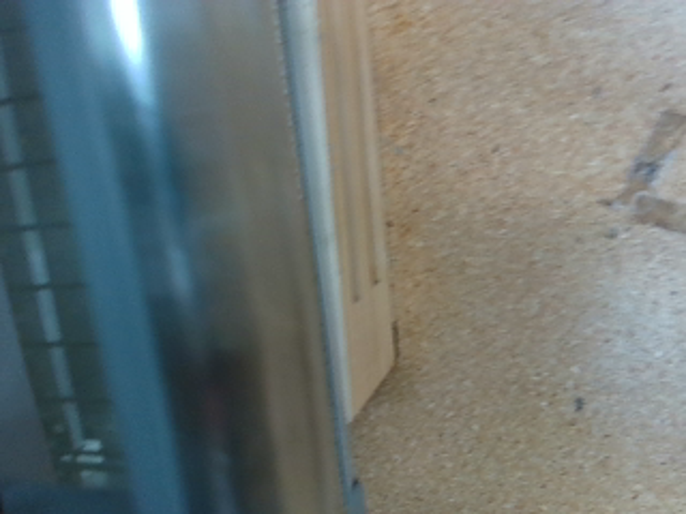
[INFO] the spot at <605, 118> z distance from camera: 0.260 meters.
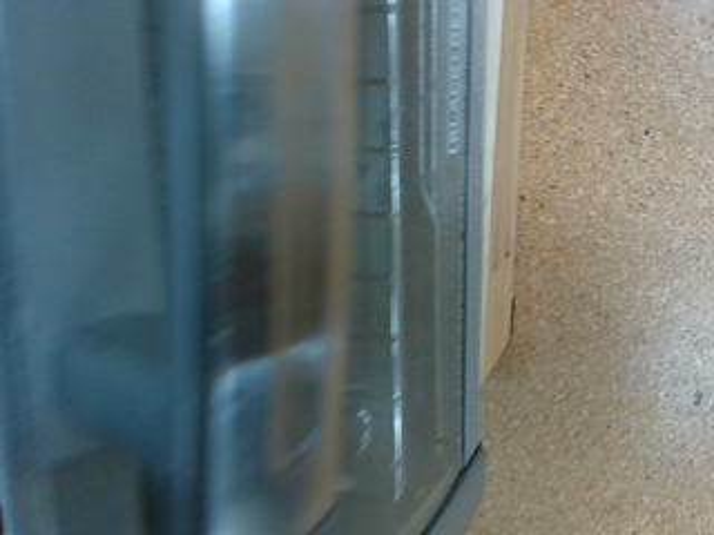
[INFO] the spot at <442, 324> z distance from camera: 0.239 meters.
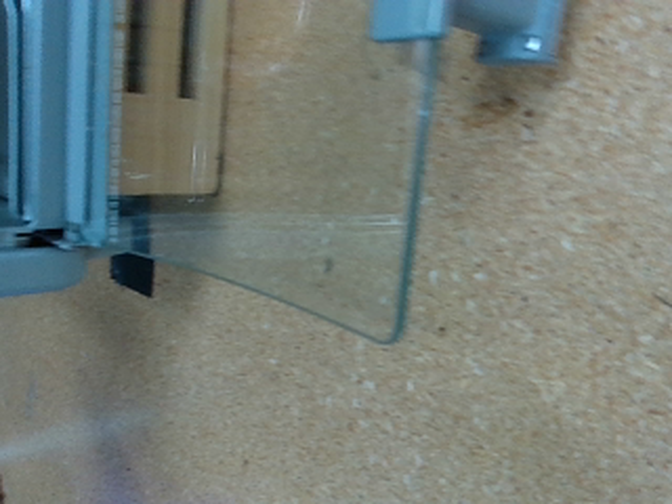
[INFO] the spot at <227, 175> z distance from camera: 0.309 meters.
